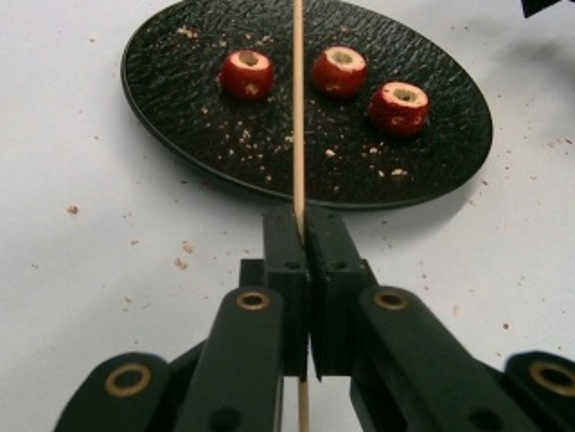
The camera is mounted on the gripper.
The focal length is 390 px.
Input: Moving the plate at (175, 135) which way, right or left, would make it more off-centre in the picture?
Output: left
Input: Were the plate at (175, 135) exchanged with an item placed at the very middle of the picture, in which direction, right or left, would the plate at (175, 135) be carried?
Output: right
